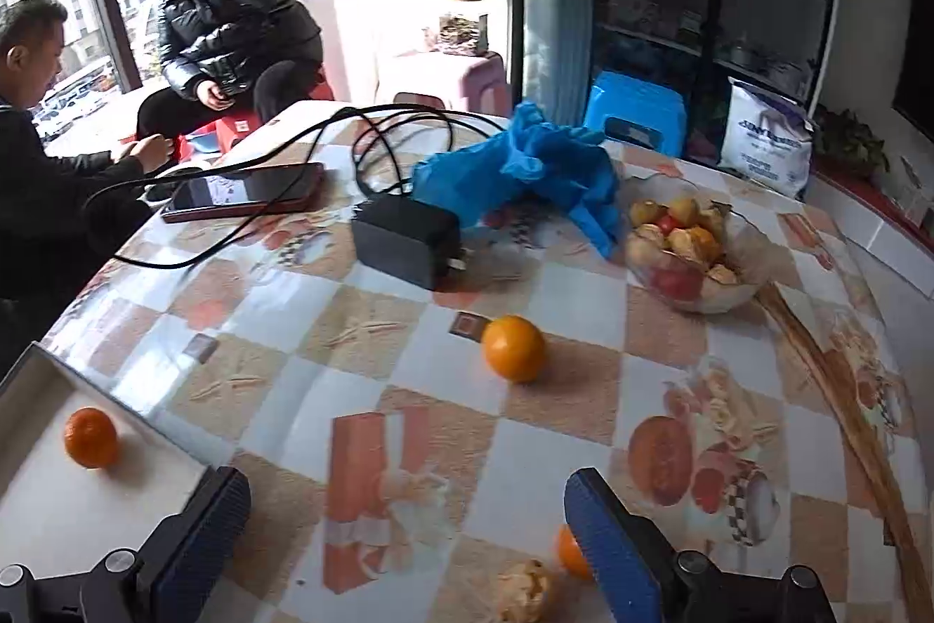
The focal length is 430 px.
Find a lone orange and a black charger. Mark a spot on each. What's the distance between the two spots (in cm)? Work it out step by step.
Lone orange: at (512, 347), depth ≈ 21.3 cm
Black charger: at (407, 241), depth ≈ 25.6 cm
Gap in the image plane ≈ 8.3 cm
Depth gap = 25.6 - 21.3 = 4.3 cm
Total distance = sqrt(gap in the image plane^2 + depth gap^2) = sqrt(8.3^2 + 4.3^2) = 9.3 cm
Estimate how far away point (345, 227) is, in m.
0.33
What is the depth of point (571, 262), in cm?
28.6
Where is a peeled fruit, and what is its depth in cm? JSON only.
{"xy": [525, 589], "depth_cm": 14.3}
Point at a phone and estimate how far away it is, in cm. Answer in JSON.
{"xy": [248, 192], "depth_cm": 36.2}
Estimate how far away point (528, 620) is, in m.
0.14
